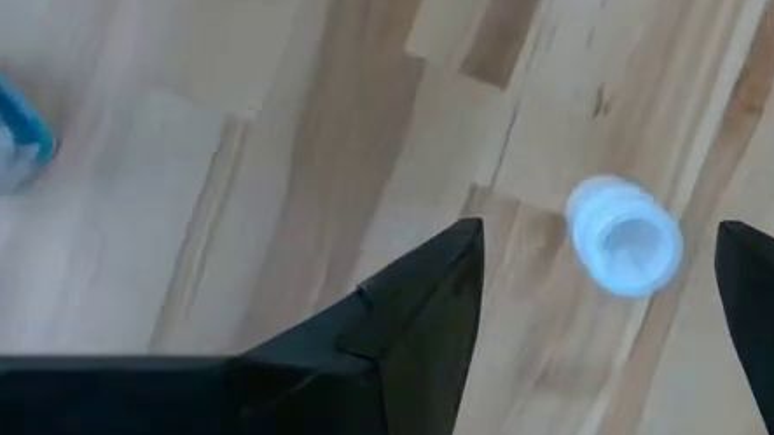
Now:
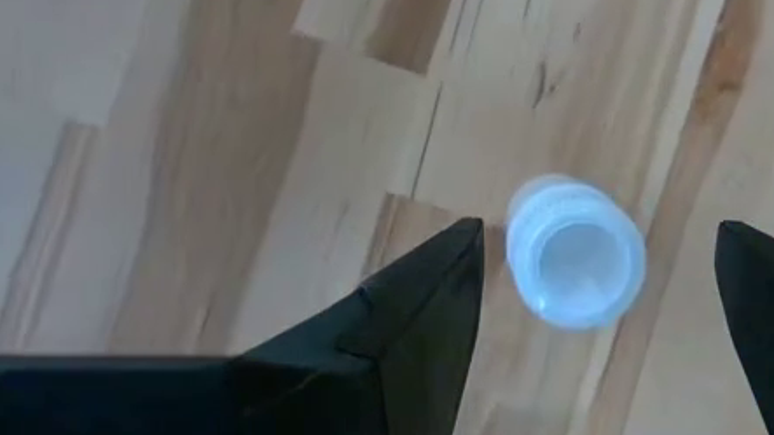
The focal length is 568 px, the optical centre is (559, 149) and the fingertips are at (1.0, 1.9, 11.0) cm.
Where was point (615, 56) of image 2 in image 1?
[660, 81]
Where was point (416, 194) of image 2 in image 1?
[495, 186]
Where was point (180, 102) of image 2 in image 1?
[314, 104]
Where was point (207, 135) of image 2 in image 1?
[333, 132]
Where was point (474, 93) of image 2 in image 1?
[545, 106]
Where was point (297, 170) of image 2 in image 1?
[403, 163]
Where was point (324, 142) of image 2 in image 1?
[424, 141]
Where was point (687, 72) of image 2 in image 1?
[718, 97]
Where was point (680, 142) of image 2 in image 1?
[709, 152]
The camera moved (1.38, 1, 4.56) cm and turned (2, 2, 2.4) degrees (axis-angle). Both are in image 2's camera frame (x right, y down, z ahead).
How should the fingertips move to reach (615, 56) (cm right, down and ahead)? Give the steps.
Same point in image 1: (660, 81)
Lens distortion: small
Corrected for the turn = (660, 81) rotated by (-2, -2, -2.4) degrees = (637, 98)
Parallax in y = 98 − 56 = 42 px
Pixels from centre = 98 − 149 = -51 px
Depth = (focal length × move down − pixels from centre × move ahead) ÷ parallax = (568 × 1 − (-51) × 4.56) ÷ 42 = (568 − (-232.56)) ÷ 42 = 800.56 ÷ 42 = 19.1 cm
Right of the camera = (x − centre x) × depth ÷ focal length = (615 − 559) × 19.1 ÷ 568 = 1.9 cm
Down from the camera = (y − centre y) × depth ÷ focal length = (56 − 149) × 19.1 ÷ 568 = -3.1 cm
From the fingertips = (right, down, depth) − fingertips = (1.9, -3.1, 19.1) − (1.0, 1.9, 11.0) = (0.9, -5.0, 8.1) cm
Would closing now pinch that exact spot? no
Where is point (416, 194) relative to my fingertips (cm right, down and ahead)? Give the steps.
Same point in image 1: (495, 186)
Lens distortion: small
Corrected for the turn = (495, 186) rotated by (-2, -2, -2.4) degrees = (477, 209)
Parallax in x = 477 − 416 = 61 px
Pixels from centre = 477 − 559 = -82 px
Depth = (focal length × move right − pixels from centre × move ahead) ÷ parallax = (568 × 1.38 − (-82) × 4.56) ÷ 61 = (783.84 − (-373.92)) ÷ 61 = 1157.76 ÷ 61 = 19.0 cm
Right of the camera = (x − centre x) × depth ÷ focal length = (416 − 559) × 19.0 ÷ 568 = -4.8 cm
Down from the camera = (y − centre y) × depth ÷ focal length = (194 − 149) × 19.0 ÷ 568 = 1.5 cm
From the fingertips = (right, down, depth) − fingertips = (-4.8, 1.5, 19.0) − (1.0, 1.9, 11.0) = (-5.8, -0.4, 8.0) cm
Would closing now pinch that exact spot? no
